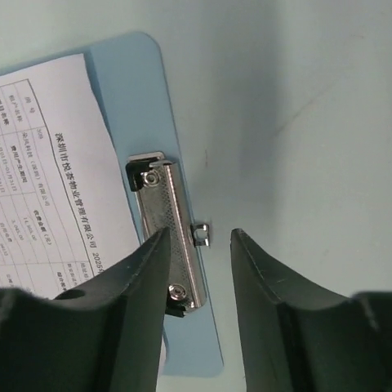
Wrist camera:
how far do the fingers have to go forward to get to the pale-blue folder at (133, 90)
2.9 inches
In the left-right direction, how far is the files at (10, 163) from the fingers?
4.8 inches to the left
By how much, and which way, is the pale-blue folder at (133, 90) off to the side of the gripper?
1.3 inches to the left
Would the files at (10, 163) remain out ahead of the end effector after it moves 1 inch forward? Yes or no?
yes
